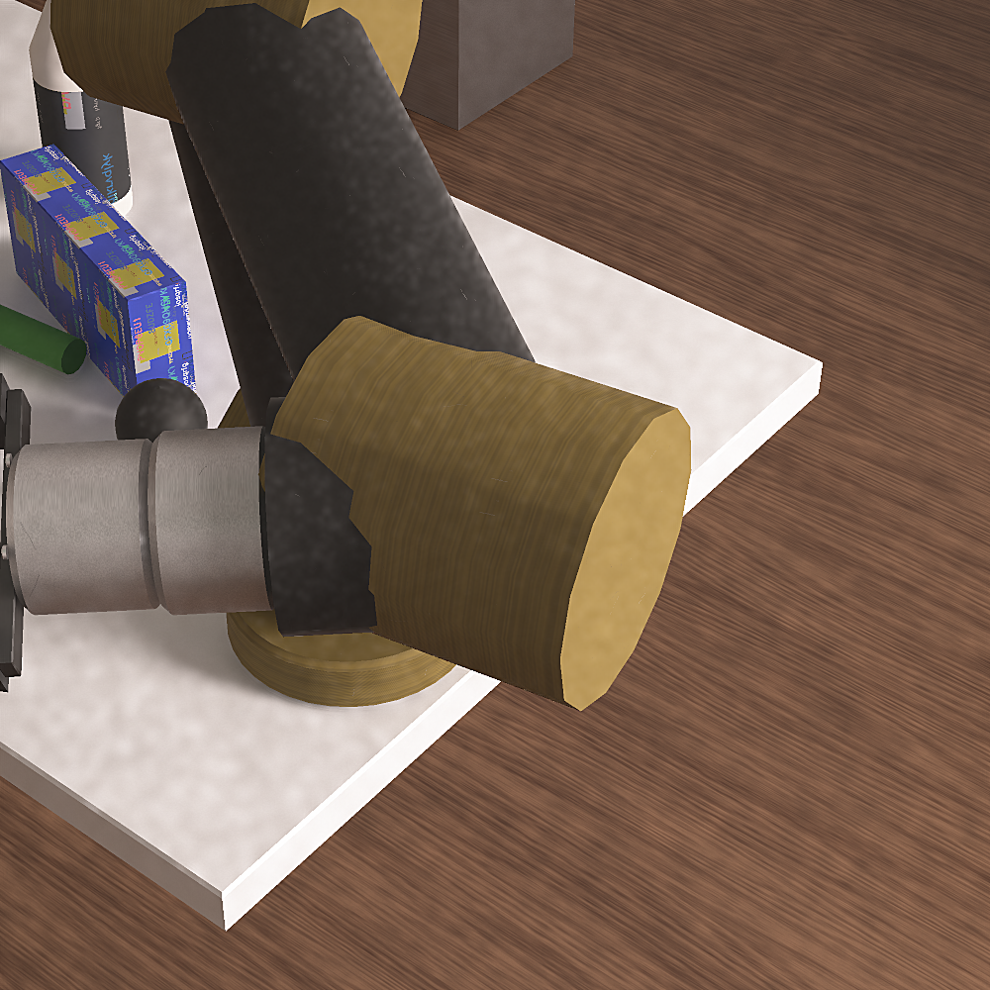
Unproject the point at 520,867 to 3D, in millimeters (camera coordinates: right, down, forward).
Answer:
(24, 357, 2086)

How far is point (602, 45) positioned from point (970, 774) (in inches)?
59.13

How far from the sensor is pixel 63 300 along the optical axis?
4.719ft

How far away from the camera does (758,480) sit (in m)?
2.53

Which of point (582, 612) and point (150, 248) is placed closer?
point (582, 612)

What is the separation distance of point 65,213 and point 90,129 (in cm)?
12.5

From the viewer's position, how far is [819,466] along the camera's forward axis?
254.8 cm

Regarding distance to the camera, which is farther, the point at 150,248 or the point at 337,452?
the point at 150,248

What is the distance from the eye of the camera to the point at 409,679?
3.919ft

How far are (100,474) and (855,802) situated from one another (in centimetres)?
153.1

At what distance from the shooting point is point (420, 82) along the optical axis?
309.3cm

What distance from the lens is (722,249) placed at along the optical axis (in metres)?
2.88

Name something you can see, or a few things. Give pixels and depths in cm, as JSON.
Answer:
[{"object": "box", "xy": [96, 272], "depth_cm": 136.1}]

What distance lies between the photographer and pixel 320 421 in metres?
0.73

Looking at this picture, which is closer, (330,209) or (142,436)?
(330,209)

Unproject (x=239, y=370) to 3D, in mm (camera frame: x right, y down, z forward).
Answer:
(-127, -62, 1082)

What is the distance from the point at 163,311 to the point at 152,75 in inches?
18.09

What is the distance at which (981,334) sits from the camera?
2.75 meters
